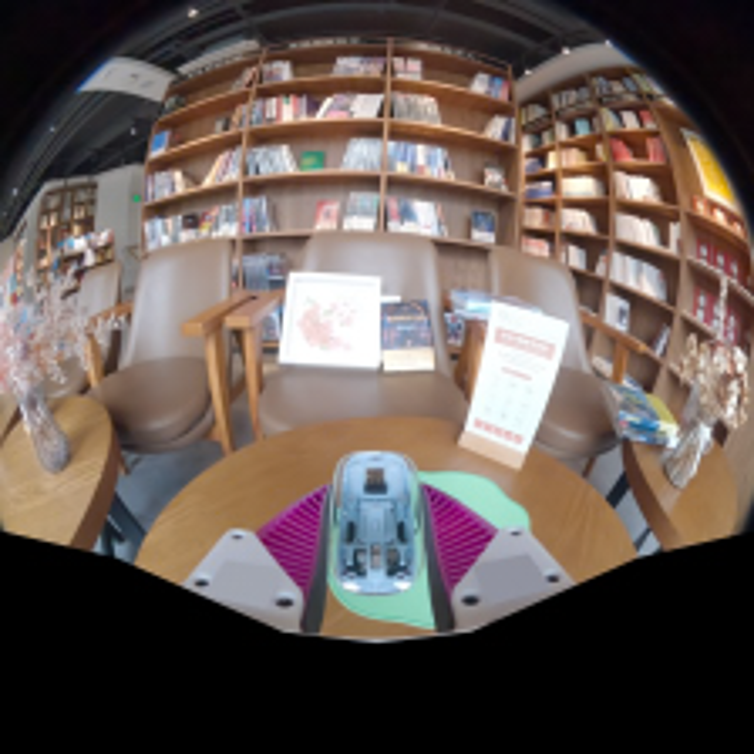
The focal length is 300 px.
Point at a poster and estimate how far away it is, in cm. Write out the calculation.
Position in the image: (331, 321)
Endpoints: (284, 321), (378, 321)
Apparent size = 378 - 284 = 94 px
Physical size ≈ 28.6 cm
Depth = focal length × physical size / apparent size = 300 × 28.6 / 94 = 91.3 cm
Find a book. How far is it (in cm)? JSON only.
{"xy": [408, 331], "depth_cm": 88.1}
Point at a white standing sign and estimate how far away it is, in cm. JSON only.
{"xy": [513, 382], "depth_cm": 36.0}
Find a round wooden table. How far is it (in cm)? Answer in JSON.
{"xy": [237, 489], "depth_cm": 31.8}
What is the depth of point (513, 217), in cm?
162.5
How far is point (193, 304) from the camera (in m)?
0.87
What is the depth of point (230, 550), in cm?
8.2
